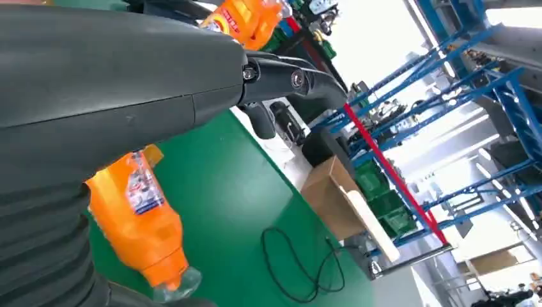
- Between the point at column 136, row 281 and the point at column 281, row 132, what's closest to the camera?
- The point at column 136, row 281
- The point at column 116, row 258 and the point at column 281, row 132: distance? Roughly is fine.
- Approximately 28 inches
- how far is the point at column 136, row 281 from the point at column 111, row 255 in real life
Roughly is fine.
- Approximately 2 inches
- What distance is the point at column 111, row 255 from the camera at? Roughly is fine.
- Approximately 14 inches
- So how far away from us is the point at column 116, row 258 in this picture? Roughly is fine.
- Approximately 14 inches
